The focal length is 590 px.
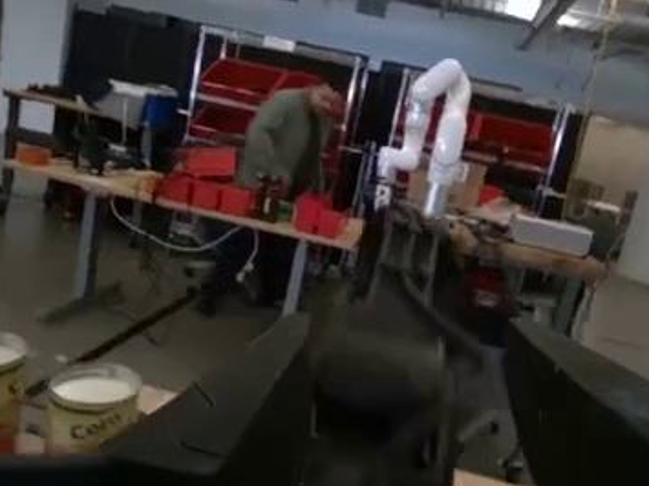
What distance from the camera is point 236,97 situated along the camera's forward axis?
187.34 inches

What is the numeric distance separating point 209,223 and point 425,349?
3.154 m

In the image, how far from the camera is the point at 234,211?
116.14 inches

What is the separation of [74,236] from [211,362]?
2.405 meters

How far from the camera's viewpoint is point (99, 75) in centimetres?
510.9

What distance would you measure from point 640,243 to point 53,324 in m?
4.548

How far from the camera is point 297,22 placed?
519.4 centimetres

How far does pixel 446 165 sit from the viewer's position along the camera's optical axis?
214.8 centimetres

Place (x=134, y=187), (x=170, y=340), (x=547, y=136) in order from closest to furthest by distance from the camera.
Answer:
(x=134, y=187)
(x=170, y=340)
(x=547, y=136)

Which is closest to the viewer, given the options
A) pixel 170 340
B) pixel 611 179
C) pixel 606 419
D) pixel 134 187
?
pixel 606 419

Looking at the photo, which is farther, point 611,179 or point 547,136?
point 611,179

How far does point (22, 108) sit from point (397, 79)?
305.2 cm

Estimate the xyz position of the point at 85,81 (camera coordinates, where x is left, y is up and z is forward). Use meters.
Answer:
(2.007, 1.361, 5.120)

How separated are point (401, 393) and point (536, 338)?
0.688ft

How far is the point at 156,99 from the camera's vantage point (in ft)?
15.052

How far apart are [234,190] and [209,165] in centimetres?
23.7

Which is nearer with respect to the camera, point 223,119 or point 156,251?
point 156,251

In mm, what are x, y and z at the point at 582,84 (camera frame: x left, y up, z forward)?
(-2203, 1352, 4909)

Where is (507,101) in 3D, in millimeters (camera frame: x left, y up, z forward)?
(-1348, 1043, 4277)

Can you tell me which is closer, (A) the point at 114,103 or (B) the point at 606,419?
(B) the point at 606,419

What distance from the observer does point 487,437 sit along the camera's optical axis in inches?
108.15

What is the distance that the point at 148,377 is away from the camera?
9.405ft

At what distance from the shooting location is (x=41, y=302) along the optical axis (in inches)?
139.37
